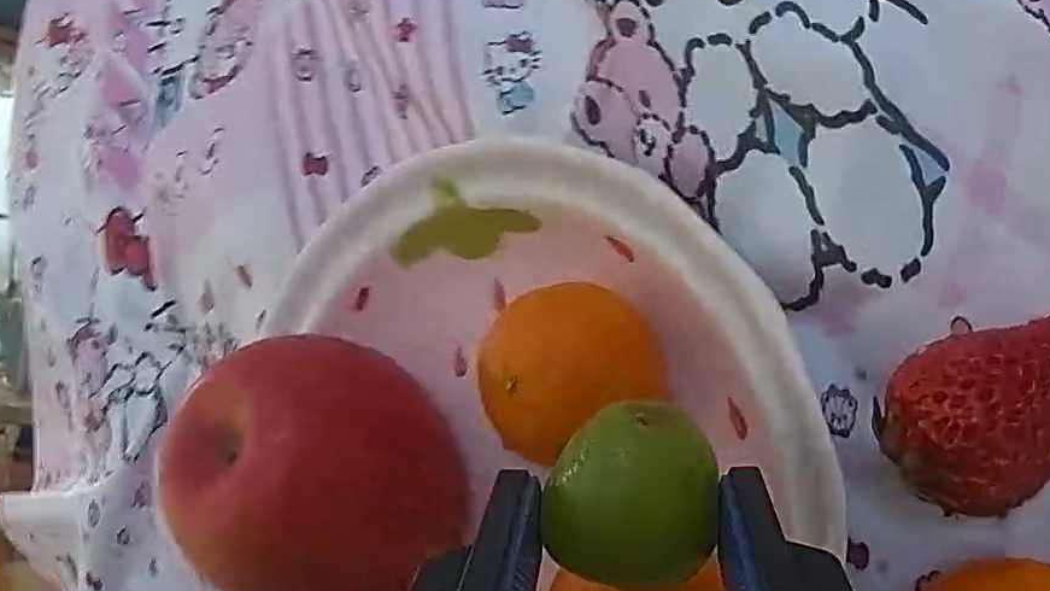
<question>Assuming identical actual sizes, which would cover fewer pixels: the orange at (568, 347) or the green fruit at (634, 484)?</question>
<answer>the orange</answer>
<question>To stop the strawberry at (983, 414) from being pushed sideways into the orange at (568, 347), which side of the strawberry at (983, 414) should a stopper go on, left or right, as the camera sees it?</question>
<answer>left</answer>
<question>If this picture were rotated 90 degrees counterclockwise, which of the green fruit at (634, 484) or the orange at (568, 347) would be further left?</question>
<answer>the orange</answer>
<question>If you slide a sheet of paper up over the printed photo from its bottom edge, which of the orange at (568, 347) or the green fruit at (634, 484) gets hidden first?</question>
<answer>the green fruit</answer>
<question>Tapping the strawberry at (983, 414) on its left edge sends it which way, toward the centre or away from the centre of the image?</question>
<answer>away from the centre</answer>
